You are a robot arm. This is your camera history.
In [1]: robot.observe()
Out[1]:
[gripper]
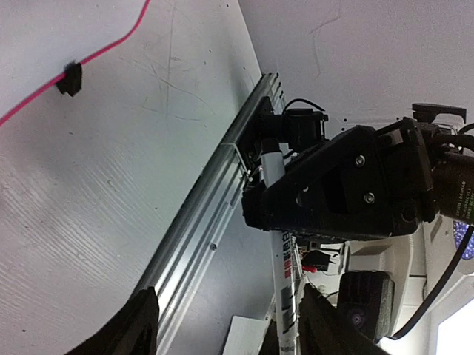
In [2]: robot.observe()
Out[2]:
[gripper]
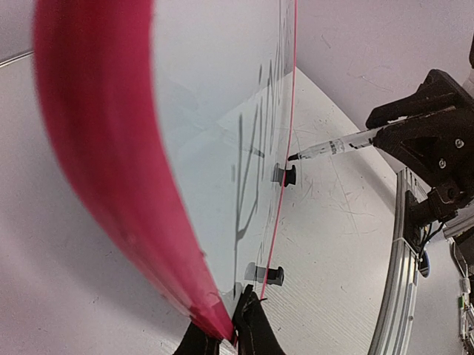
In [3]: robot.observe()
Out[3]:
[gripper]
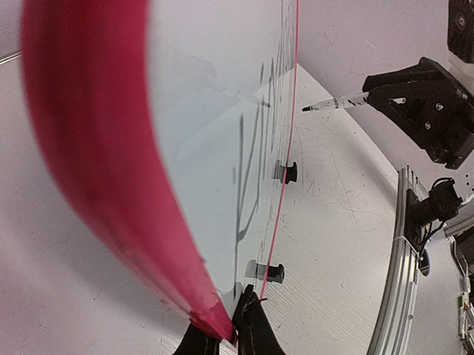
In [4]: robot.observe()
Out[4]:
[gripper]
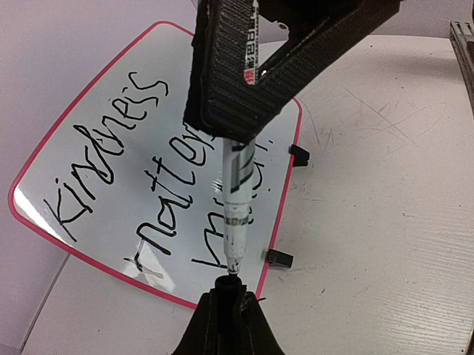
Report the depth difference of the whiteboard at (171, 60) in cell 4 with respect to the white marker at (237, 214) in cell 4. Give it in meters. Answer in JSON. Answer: {"result_m": 0.237}
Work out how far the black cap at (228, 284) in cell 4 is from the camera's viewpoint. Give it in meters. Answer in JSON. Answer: {"result_m": 0.089}
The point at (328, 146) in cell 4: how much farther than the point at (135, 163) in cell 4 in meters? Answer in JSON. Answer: {"result_m": 0.120}
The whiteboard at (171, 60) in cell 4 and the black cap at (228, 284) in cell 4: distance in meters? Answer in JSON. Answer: {"result_m": 0.313}
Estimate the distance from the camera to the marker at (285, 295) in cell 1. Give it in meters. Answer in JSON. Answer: {"result_m": 0.106}
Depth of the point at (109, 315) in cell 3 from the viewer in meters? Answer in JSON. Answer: {"result_m": 0.186}
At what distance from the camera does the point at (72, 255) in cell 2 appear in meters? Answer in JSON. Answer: {"result_m": 0.198}
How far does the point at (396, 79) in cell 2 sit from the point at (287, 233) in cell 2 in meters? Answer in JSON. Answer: {"result_m": 0.557}
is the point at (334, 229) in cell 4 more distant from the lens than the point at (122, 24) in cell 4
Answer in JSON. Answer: {"result": false}
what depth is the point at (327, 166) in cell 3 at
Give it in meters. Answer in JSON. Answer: {"result_m": 0.460}
